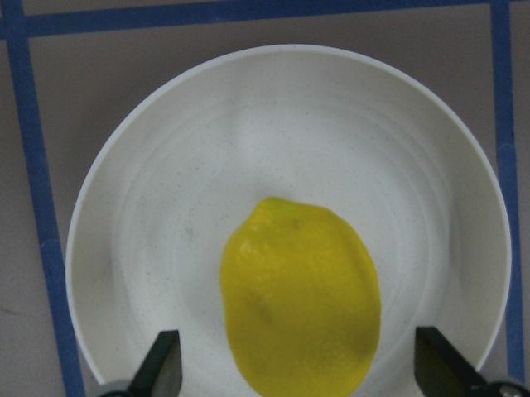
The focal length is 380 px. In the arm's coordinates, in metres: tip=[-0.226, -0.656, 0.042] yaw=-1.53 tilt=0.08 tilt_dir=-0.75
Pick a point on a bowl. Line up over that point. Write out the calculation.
Bowl: pixel (313, 124)
Where the gripper would land: (295, 339)
Offset right in the image ≈ 0.014 m
Offset up in the image ≈ 0.094 m
Image right, in the arm's axes = (cos(yaw), sin(yaw)) = (cos(-1.53), sin(-1.53)) = (0.041, -0.999)
Image up, in the arm's axes = (-sin(yaw), cos(yaw)) = (0.999, 0.041)
Move = offset right * image right + offset up * image up = 0.014 * (0.041, -0.999) + 0.094 * (0.999, 0.041) = (0.094, -0.010) m
New position = tip + move = (-0.226, -0.656) + (0.094, -0.010) = (-0.132, -0.666) m
Distance to move = sqrt(0.094^2 + (-0.010)^2) = 0.095 m
Lined up before moving (within 0.02 m)? 0.095 >= 0.02, so no
